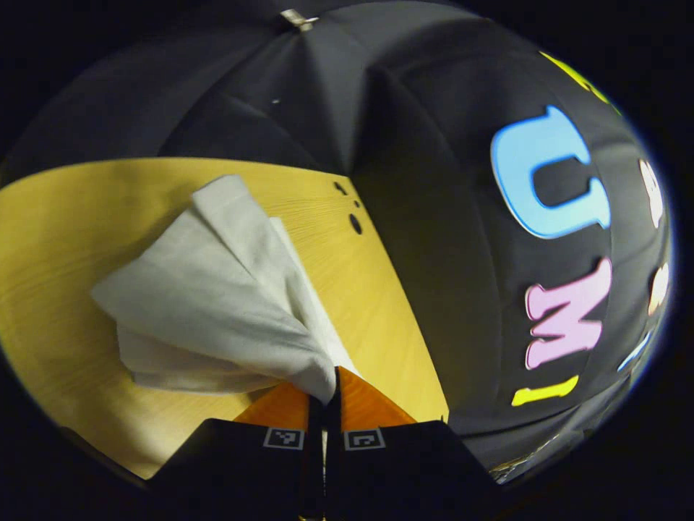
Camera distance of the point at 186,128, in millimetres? 364 mm.
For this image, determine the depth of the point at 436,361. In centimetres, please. 68.7 cm.
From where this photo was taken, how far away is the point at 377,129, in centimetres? 51.5 cm.
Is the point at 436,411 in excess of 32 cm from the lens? Yes.
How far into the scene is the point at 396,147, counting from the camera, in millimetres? 510 mm.
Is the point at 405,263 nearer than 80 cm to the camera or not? Yes.
